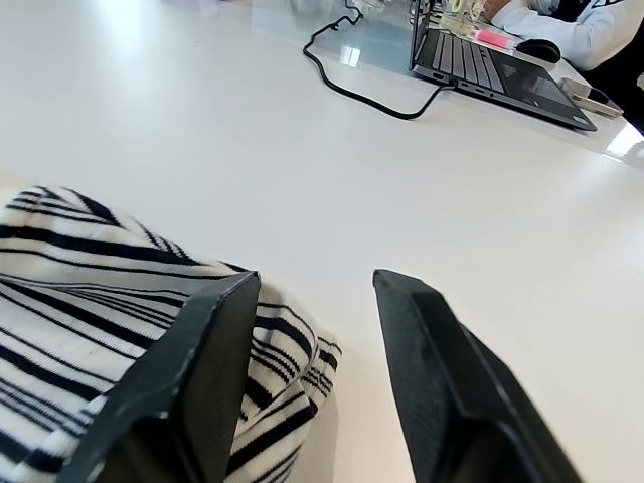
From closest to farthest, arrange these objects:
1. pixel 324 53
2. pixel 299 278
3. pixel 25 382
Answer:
pixel 25 382 < pixel 299 278 < pixel 324 53

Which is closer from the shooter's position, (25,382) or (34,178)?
(25,382)

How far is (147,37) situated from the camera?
0.344 m

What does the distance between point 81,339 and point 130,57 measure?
312 mm

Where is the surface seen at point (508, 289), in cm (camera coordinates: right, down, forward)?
(11.6, 1.8, 18.9)

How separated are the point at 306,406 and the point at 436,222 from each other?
0.529ft

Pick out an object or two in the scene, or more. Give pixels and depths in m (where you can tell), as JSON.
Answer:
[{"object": "black cable", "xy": [374, 103]}, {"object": "open laptop", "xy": [492, 74], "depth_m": 0.495}]

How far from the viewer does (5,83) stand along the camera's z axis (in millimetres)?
223

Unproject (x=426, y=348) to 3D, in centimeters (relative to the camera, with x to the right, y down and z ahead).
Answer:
(2.2, 1.8, 6.3)

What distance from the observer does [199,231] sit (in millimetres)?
161

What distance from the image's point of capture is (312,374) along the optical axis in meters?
0.120

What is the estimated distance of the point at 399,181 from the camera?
0.248 m

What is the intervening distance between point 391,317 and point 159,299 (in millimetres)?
88

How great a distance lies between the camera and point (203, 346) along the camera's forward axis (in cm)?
6.1

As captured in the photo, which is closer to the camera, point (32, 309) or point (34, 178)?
point (32, 309)

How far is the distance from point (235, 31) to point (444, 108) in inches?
12.04

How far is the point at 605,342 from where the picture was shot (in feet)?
0.576

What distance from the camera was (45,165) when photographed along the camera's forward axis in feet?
0.559
